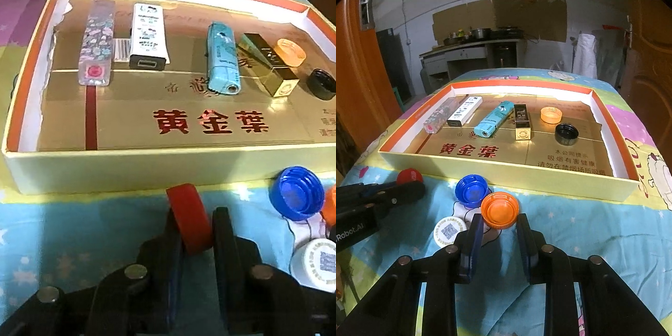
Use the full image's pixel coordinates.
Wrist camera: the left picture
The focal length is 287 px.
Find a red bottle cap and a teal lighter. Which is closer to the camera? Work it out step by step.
Red bottle cap: at (190, 221), depth ≈ 10.4 cm
Teal lighter: at (223, 58), depth ≈ 20.1 cm
Compare the depths: 10.4 < 20.1
Closer: red bottle cap
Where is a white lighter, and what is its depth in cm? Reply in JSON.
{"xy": [148, 35], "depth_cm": 19.5}
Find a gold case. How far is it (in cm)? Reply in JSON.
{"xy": [272, 69], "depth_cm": 20.9}
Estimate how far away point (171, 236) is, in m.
0.099
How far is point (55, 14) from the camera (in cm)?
19.4
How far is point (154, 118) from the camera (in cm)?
16.7
